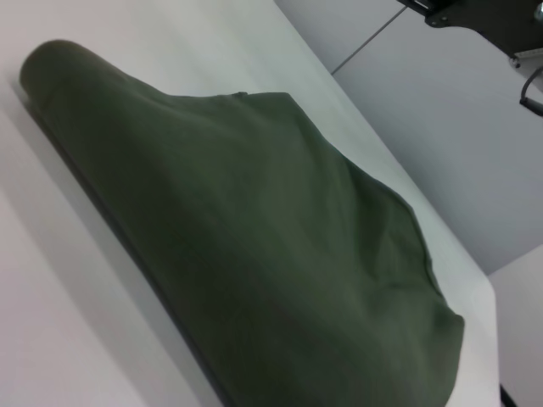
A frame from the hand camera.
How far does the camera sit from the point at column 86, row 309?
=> Depth: 185 mm.
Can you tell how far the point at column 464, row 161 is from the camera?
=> About 759 mm from the camera.
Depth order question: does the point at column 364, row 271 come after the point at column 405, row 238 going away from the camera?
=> no
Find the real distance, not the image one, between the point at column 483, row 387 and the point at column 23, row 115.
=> Roughly 426 mm in a straight line.
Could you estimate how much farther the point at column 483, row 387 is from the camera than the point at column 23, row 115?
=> My estimate is 238 mm.
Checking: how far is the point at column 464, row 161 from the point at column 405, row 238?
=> About 415 mm, straight-line.
